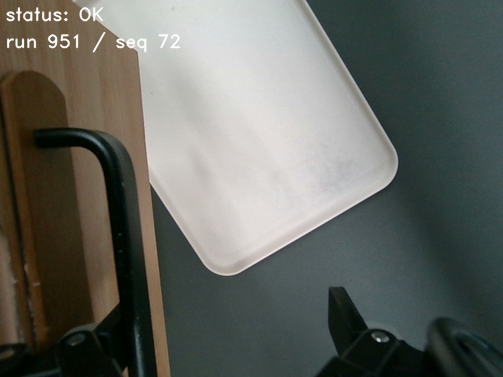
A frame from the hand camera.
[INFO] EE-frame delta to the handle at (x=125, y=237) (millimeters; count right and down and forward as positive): [-36, -42, -43]
